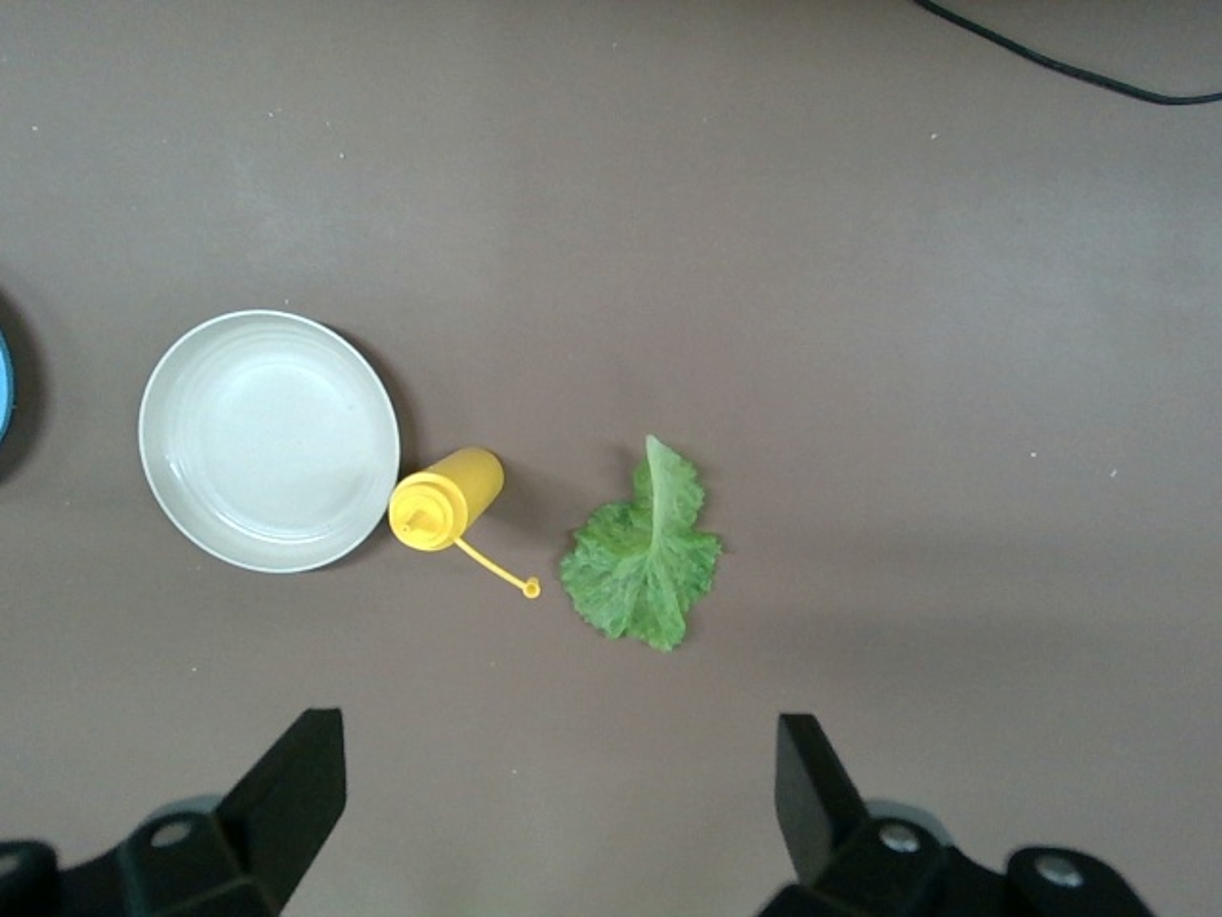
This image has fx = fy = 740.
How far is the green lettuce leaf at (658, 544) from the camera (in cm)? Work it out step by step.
Physical size ≈ 14.0 cm
Opposite edges: (598, 629), (700, 486)
Apparent size = √((700 − 598)² + (629 − 486)²) = 176 px
Depth = focal length × physical size ÷ apparent size = 740 × 14.0 ÷ 176 = 58.9 cm
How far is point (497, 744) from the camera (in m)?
0.610
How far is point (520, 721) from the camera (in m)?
0.607
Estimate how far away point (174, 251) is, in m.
0.556
